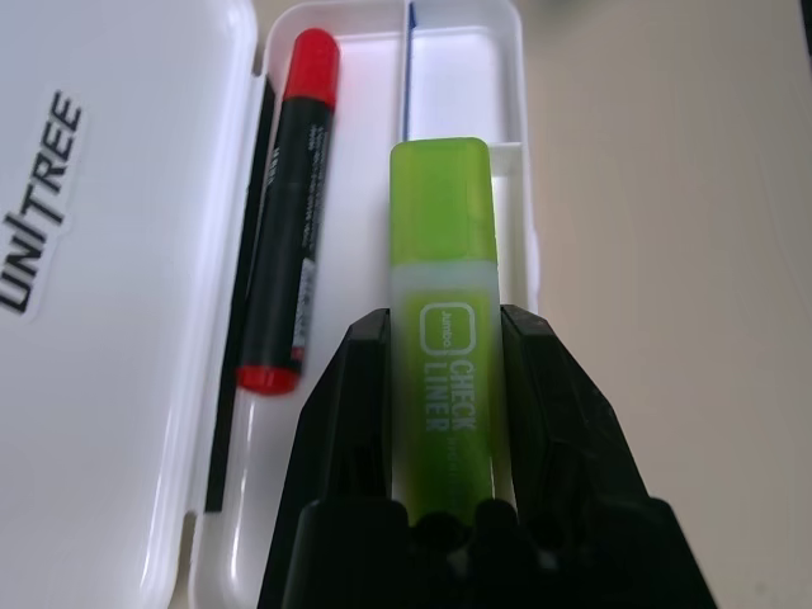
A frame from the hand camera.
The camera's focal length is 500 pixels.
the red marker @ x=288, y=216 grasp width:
1.7 centimeters.
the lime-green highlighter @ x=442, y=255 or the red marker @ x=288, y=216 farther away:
The red marker.
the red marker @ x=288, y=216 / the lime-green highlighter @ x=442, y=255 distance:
5.9 centimeters.
